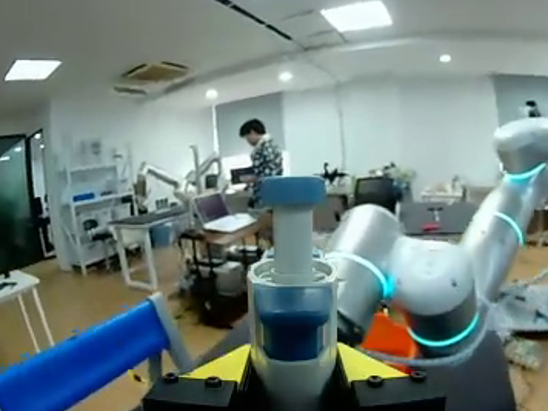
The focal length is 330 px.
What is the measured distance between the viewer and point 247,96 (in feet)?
19.54

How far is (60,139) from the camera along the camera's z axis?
400.6cm

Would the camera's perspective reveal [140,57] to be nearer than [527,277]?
No

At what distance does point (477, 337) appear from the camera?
0.33 m

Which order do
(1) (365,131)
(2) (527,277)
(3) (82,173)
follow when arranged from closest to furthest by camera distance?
(2) (527,277) → (3) (82,173) → (1) (365,131)

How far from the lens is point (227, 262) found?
3.01 meters

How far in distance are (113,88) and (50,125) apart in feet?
3.63

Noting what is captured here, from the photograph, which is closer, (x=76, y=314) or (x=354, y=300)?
(x=354, y=300)

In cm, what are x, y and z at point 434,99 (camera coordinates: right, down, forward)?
(255.7, -175.1, 461.9)

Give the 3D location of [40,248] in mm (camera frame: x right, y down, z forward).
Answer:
(-4183, 694, 4721)

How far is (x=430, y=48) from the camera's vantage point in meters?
3.37

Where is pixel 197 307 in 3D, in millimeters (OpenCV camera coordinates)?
(-683, 893, 2749)

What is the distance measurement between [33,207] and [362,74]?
6058 mm

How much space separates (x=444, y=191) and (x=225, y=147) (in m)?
4.47

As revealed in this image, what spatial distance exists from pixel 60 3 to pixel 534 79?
616.5 cm

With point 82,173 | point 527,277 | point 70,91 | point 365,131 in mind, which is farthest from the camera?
point 365,131

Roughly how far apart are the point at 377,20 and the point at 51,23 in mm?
3033

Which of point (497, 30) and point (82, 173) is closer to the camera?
point (497, 30)

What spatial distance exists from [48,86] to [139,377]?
3839 millimetres

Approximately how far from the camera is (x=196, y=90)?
4.88 meters

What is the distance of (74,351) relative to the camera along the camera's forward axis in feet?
0.97

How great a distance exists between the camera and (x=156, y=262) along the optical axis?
418.1 cm

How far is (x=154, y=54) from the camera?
336.7cm
